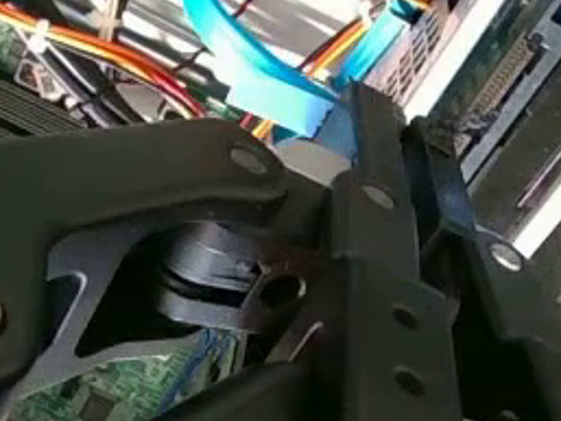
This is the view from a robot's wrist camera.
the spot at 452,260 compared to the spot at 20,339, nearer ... The spot at 20,339.
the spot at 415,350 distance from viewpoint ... 3 inches.
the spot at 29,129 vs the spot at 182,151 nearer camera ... The spot at 182,151.
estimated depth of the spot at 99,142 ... 4 inches.
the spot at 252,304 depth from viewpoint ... 5 inches.
